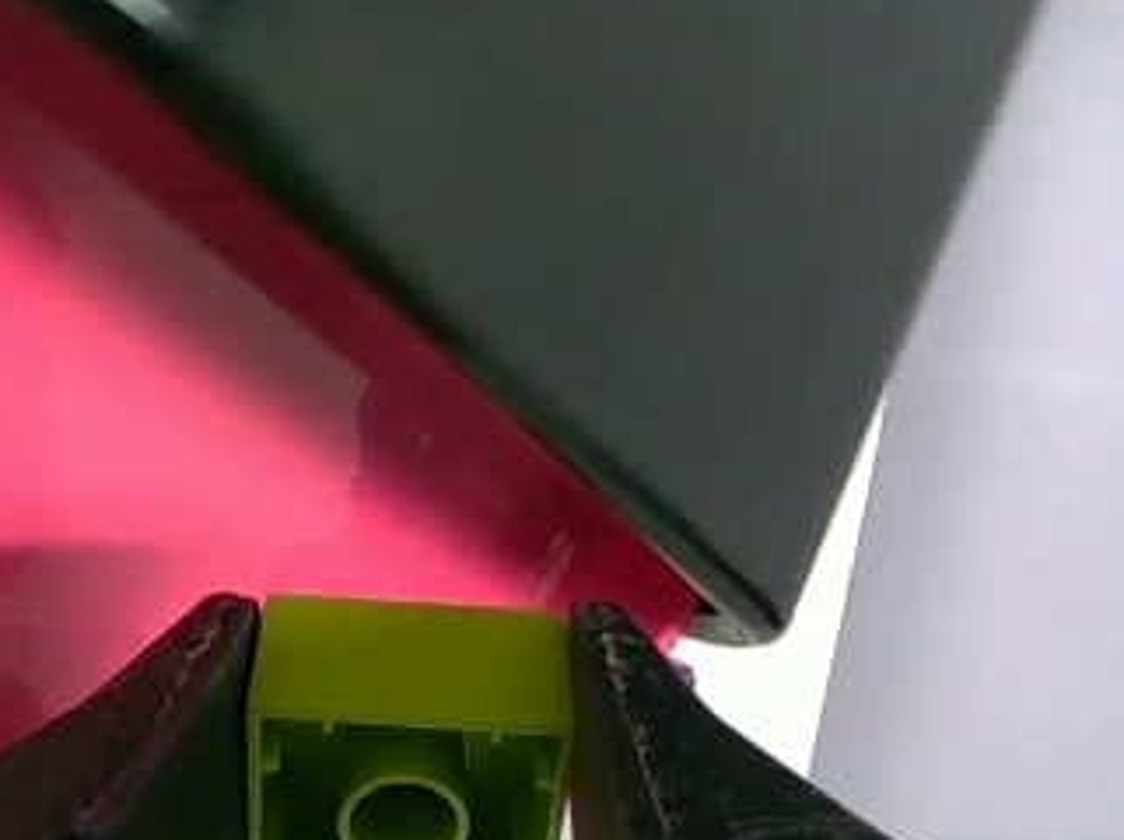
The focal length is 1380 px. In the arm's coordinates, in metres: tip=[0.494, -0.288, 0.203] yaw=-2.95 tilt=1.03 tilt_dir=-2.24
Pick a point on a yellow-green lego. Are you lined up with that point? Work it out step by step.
Yellow-green lego: at (407, 722)
Going straight down, the gripper lands at: (94, 526)
Offset right in the picture: about -0.017 m (as if seen from straight overhead; perspective puts the point's pixel right of the landing spot)
Offset up in the picture: about 0.000 m
Picture right, in the arm's axes = (cos(yaw), sin(yaw)) = (cos(-2.95), sin(-2.95)) = (-0.982, -0.190)
Picture up, in the arm's axes = (-sin(yaw), cos(yaw)) = (0.190, -0.982)
Move = offset right * picture right + offset up * picture up = -0.017 * (-0.982, -0.190) + 0.000 * (0.190, -0.982) = (0.017, 0.003) m
Target = tip + move = (0.494, -0.288) + (0.017, 0.003) = (0.511, -0.285) m
Distance to move = sqrt(0.017^2 + 0.003^2) = 0.017 m
Lined up (within 0.02 m)? 0.017 < 0.02, so yes
